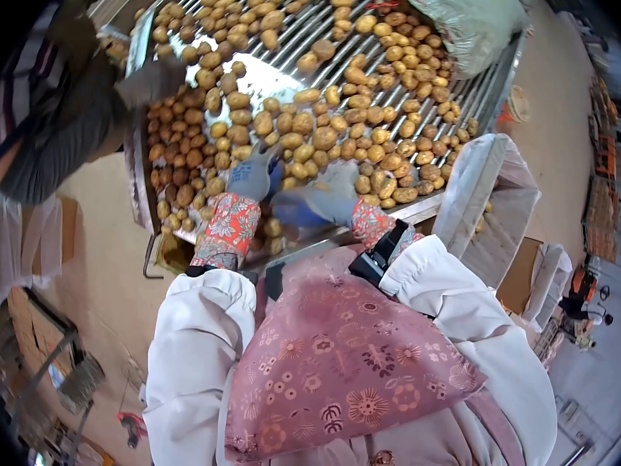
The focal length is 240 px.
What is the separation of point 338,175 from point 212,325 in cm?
42.9

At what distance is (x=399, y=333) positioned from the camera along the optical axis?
0.665 feet

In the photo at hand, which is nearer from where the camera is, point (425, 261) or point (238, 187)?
point (425, 261)

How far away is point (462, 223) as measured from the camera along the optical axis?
1.775ft

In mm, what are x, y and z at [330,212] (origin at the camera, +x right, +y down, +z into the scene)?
(33, -33, 385)

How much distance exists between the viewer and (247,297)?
321mm

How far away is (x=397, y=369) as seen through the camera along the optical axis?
0.163 m

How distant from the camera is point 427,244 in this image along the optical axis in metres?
0.325

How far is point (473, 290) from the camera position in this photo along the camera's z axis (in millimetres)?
245

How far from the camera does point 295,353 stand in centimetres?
19.6

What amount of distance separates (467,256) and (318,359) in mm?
853

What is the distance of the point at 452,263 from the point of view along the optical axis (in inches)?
11.53

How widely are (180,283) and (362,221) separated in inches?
10.98

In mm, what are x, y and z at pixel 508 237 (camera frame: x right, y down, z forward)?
(688, 5, 619)

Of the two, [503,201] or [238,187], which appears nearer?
[238,187]

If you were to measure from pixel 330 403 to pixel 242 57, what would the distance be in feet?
2.081

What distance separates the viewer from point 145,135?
39.4 cm

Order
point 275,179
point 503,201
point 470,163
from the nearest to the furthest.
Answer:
point 275,179, point 470,163, point 503,201

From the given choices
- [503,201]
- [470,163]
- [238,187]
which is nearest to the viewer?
[238,187]

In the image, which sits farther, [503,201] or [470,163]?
[503,201]

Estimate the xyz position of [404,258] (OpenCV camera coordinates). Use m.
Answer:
(0.136, 0.036, 0.323)

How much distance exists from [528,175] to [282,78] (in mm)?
792

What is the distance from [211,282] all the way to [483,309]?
34.2 centimetres
